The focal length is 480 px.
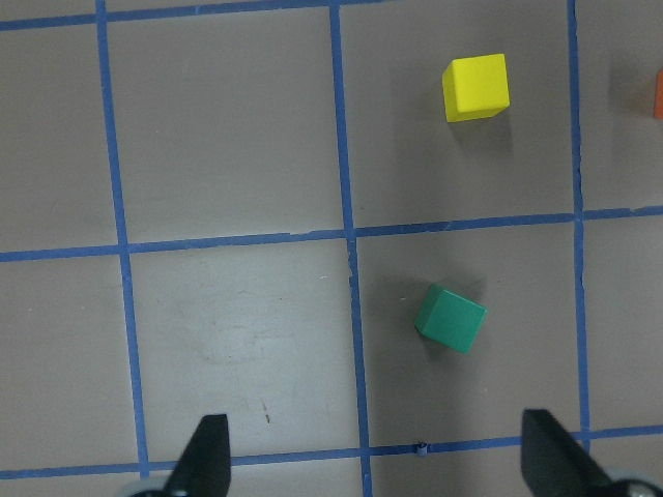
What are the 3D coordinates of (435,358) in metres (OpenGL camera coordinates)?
(0.108, -0.116, -0.513)

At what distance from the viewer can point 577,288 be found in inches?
20.03

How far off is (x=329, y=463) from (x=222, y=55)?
44.6 centimetres

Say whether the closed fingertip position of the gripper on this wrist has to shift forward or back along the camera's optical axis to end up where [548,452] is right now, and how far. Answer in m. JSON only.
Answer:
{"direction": "back", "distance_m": 0.034}

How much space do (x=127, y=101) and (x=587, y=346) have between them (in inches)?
21.56

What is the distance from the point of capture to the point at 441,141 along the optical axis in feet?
1.636

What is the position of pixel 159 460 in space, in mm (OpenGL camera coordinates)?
(-190, -228, -520)

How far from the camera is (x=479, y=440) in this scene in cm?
51.9

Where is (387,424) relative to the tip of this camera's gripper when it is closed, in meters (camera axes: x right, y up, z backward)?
(0.045, -0.130, -0.358)

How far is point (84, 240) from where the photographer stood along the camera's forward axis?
1.654 ft

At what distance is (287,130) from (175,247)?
0.170 metres

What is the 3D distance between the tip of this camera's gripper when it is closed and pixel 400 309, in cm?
35.4

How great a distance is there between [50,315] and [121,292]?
0.264 feet

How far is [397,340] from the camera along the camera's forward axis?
512 millimetres

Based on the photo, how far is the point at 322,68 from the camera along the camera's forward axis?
494 millimetres

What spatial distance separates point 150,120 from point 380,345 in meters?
0.336

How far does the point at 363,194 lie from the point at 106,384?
1.121 ft

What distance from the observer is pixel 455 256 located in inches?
19.93

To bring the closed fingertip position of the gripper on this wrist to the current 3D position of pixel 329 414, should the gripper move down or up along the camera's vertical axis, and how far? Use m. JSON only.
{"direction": "down", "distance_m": 0.120}

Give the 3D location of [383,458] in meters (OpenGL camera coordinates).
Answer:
(0.054, -0.225, -0.520)

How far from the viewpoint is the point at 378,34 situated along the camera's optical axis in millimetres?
492

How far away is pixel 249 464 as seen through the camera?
0.521 meters
